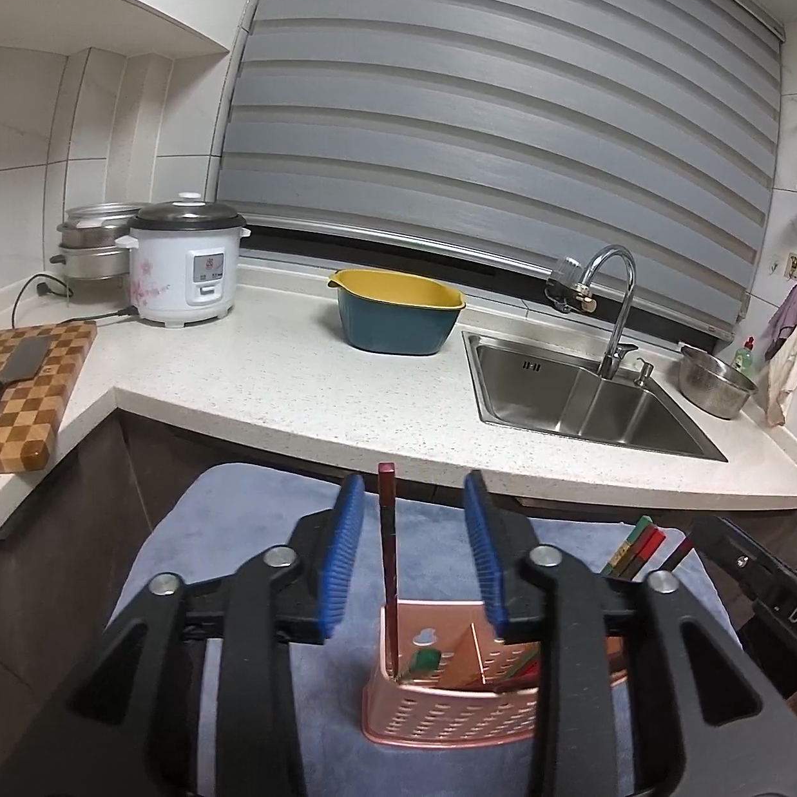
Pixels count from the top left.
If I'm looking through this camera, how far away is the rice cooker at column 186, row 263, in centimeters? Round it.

It's about 61 cm away.

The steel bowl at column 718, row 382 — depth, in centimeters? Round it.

About 80 cm.

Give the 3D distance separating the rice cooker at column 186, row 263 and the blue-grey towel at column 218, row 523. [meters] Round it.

Looks like 0.47 m.

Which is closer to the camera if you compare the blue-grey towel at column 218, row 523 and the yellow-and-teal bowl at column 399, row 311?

Looks like the blue-grey towel.

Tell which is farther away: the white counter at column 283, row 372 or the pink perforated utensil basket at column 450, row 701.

It would be the white counter.

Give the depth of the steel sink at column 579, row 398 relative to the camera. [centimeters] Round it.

The steel sink at column 579, row 398 sits about 98 cm away.

